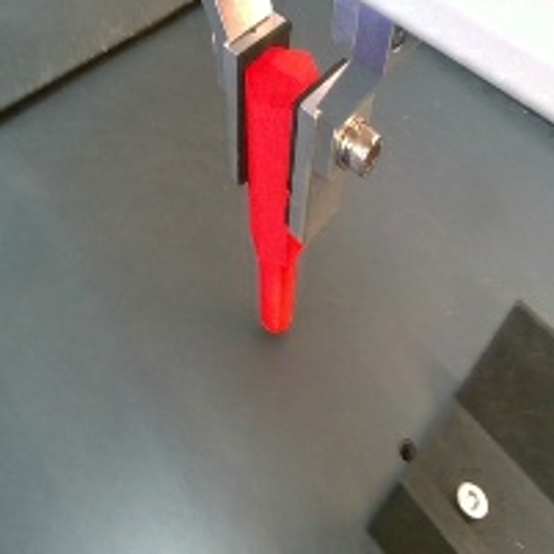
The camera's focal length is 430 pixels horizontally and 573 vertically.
The distance from the camera to the spot at (365,141) is 4 inches.
The depth of the dark floor at (103,332) is 8 inches.
The range from the camera to the spot at (119,6) is 12 inches.
Between the spot at (514,268) and the spot at (62,519), the lens is nearest to the spot at (62,519).
